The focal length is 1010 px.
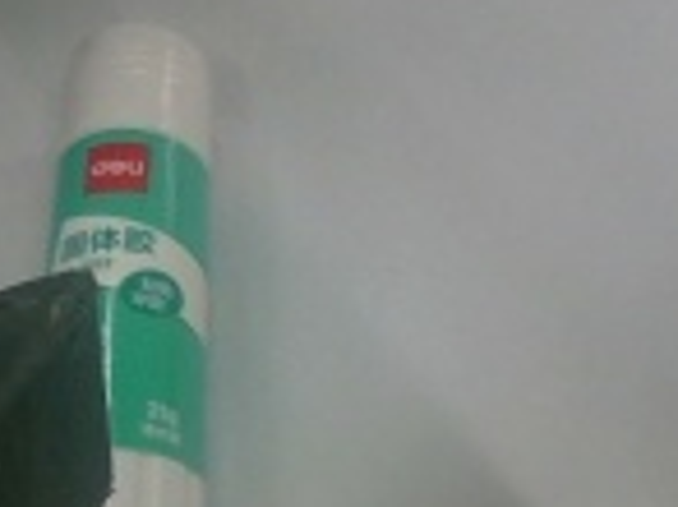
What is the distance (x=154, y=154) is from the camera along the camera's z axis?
159 millimetres

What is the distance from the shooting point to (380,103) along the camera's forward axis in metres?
0.20

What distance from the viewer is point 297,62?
20.5 centimetres

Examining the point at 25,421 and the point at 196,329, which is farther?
the point at 196,329

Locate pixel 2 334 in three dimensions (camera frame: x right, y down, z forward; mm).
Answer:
(-29, 7, 86)

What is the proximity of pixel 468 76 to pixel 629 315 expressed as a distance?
0.06 m

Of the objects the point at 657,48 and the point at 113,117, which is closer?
the point at 113,117

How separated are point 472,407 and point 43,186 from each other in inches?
3.57

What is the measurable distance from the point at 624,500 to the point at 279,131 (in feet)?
0.31

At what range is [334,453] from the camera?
0.494 ft

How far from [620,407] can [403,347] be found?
0.115 feet

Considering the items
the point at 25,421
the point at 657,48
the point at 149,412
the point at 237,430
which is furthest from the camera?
the point at 657,48

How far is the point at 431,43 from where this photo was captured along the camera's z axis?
20.5 cm

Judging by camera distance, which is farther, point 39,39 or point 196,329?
point 39,39

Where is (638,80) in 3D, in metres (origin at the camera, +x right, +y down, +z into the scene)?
(0.057, -0.033, 0.194)

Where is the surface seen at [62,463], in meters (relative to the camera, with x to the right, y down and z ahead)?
(-0.023, 0.018, 0.084)

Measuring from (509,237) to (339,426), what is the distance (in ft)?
0.15

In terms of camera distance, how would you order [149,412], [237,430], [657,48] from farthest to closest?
[657,48], [237,430], [149,412]

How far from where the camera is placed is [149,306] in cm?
14.2

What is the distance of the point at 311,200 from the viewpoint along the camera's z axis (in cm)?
18.2

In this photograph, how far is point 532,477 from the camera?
14.6cm

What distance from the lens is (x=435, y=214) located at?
0.18 meters
